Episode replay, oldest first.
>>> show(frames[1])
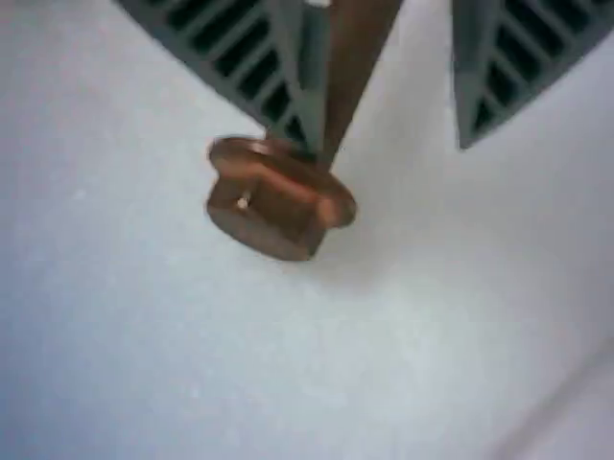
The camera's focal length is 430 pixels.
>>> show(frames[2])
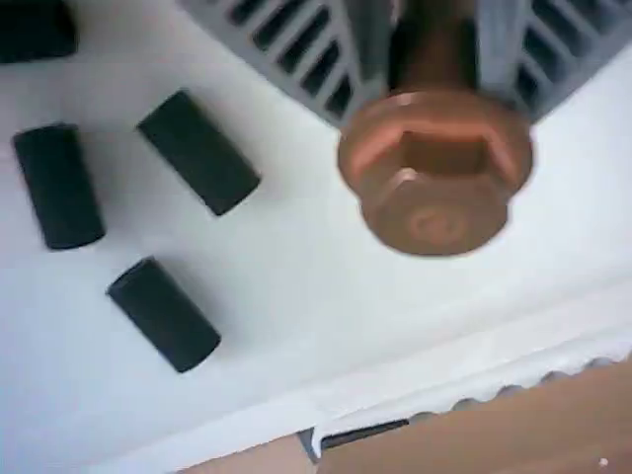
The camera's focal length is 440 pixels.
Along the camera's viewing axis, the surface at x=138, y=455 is 9.2 inches out.
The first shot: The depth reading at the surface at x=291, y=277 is 6.3 inches.
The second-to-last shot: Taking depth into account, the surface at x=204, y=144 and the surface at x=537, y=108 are 4.2 inches apart.
